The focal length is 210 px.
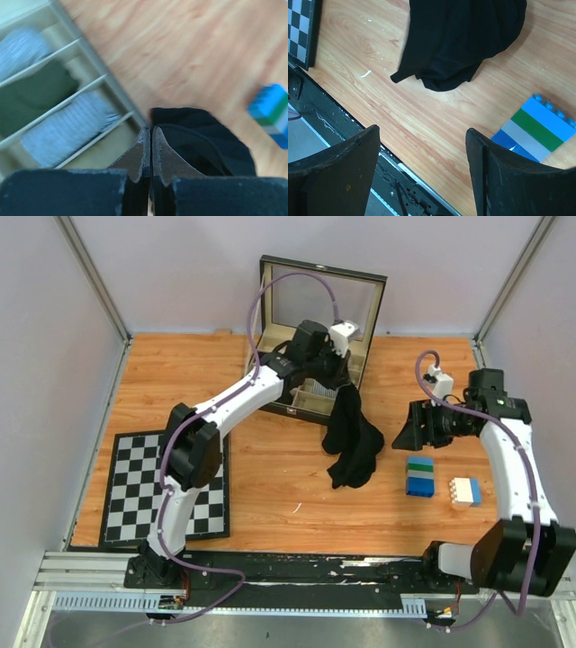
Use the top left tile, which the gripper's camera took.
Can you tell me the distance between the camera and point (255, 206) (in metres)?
0.031

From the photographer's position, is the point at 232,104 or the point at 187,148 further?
the point at 232,104

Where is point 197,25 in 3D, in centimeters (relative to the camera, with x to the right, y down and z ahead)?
(9.4, -14.6, 36.0)

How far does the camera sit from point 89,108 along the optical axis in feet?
0.801

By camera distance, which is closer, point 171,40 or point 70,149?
point 70,149

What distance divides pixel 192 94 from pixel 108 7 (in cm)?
19.7

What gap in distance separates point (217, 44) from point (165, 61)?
4.12 inches

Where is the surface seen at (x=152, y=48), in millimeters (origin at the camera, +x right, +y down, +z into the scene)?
(14, -98, 338)

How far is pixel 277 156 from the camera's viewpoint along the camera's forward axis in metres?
0.350

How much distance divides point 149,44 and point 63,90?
15.9 centimetres

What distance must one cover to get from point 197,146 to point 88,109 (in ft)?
0.470

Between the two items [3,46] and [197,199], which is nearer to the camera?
[197,199]

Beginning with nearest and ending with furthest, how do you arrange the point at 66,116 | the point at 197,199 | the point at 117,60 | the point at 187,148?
the point at 197,199
the point at 66,116
the point at 187,148
the point at 117,60

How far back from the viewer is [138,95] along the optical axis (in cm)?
32.2

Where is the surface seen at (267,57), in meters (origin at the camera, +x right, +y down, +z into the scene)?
(0.234, -0.097, 0.378)

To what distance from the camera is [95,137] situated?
256 millimetres

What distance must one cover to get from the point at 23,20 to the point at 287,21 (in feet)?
1.539

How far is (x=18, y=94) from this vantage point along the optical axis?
0.240m

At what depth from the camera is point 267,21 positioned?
391 millimetres

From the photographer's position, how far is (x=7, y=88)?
24.2 cm

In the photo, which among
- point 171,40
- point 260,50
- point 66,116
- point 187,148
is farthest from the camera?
point 260,50

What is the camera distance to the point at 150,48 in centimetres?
33.7

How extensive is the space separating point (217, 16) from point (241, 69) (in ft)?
0.355
